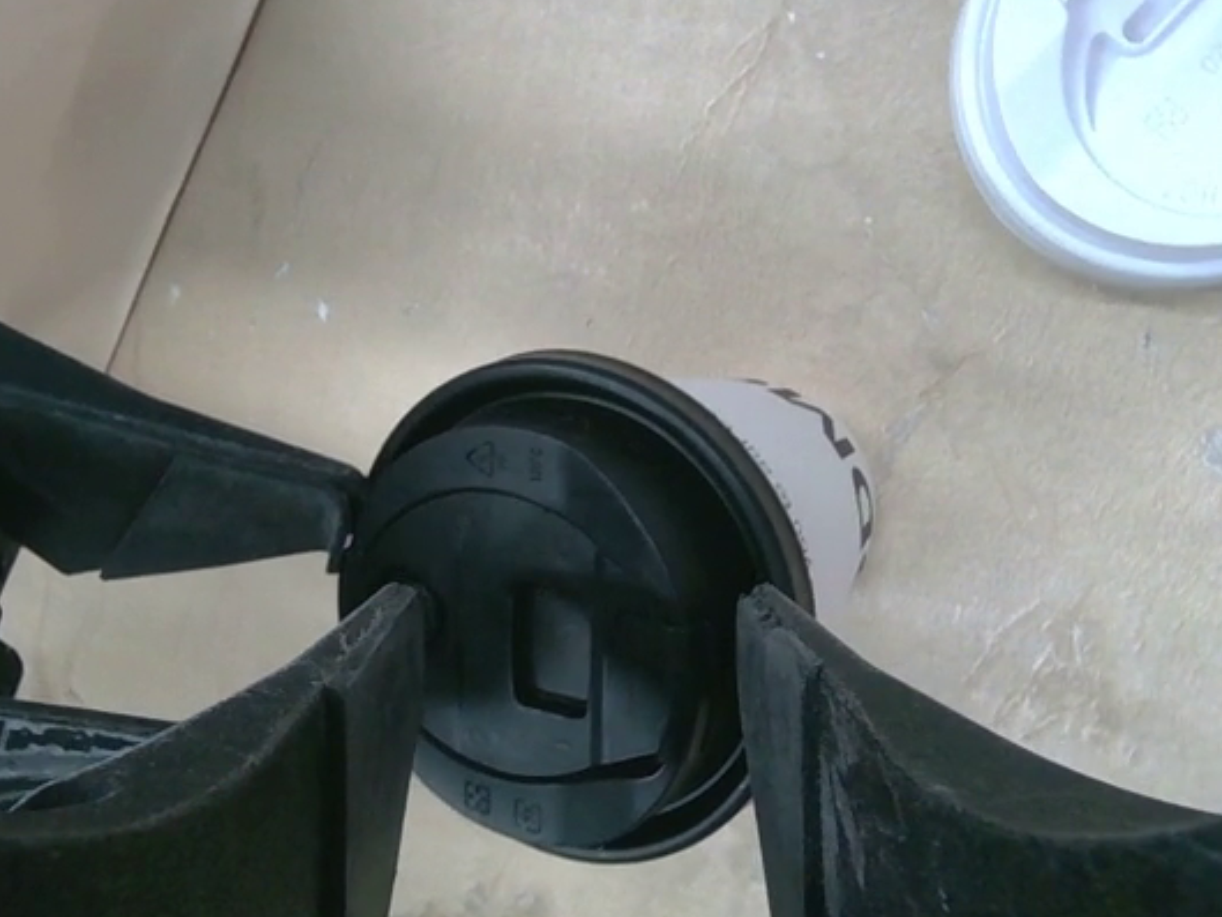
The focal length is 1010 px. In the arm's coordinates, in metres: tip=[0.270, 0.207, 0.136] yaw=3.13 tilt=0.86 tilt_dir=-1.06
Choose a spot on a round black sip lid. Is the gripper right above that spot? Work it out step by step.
Round black sip lid: at (574, 507)
Where the gripper would land: (587, 599)
Offset right in the image ≈ -0.002 m
Offset up in the image ≈ 0.014 m
Image right, in the arm's axes = (cos(yaw), sin(yaw)) = (cos(3.13), sin(3.13)) = (-1.000, 0.012)
Image up, in the arm's axes = (-sin(yaw), cos(yaw)) = (-0.012, -1.000)
Move = offset right * image right + offset up * image up = -0.002 * (-1.000, 0.012) + 0.014 * (-0.012, -1.000) = (0.002, -0.014) m
Target = tip + move = (0.270, 0.207) + (0.002, -0.014) = (0.272, 0.193) m
Distance to move = sqrt(0.002^2 + (-0.014)^2) = 0.014 m
Lined up (within 0.02 m)? 0.014 < 0.02, so yes
